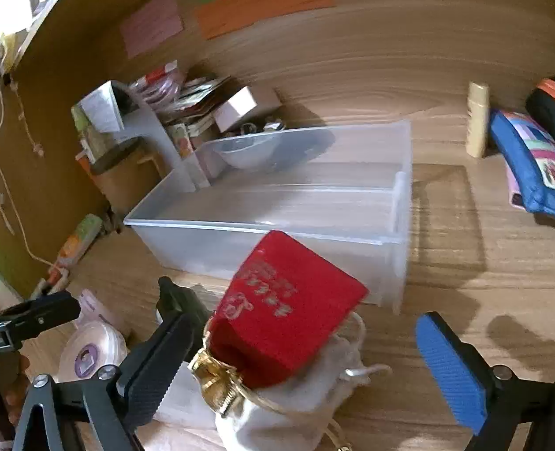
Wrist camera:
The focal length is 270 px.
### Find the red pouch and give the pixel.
(285, 312)

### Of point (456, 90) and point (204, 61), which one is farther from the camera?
Point (204, 61)

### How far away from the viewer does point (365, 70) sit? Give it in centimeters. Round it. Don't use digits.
Thirty-two centimetres

